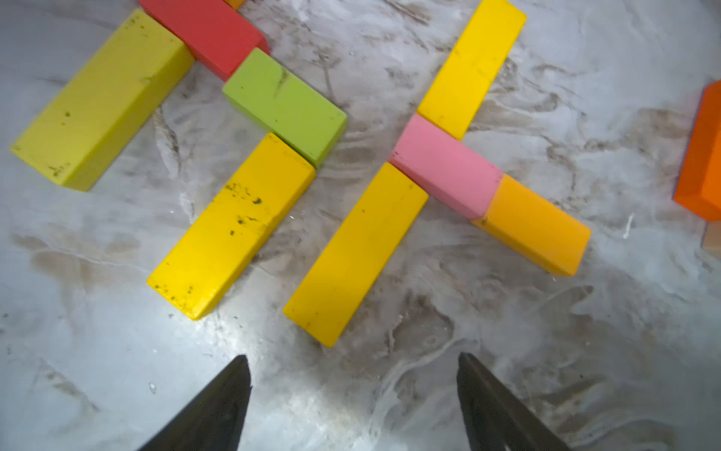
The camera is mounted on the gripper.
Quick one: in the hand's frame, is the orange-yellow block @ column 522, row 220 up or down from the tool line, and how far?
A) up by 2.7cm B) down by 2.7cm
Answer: A
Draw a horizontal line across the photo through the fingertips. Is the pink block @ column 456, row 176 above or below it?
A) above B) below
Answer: A
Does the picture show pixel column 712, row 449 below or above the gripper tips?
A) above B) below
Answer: B
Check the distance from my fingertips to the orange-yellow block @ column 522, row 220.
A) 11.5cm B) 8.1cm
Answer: A
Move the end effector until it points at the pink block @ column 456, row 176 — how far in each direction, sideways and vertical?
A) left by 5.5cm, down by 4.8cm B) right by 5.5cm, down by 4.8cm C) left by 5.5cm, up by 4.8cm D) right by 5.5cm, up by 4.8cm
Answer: D
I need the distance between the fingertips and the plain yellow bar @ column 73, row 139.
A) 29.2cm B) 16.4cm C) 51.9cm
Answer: B
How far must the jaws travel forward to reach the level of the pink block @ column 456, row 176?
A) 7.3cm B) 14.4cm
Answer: A
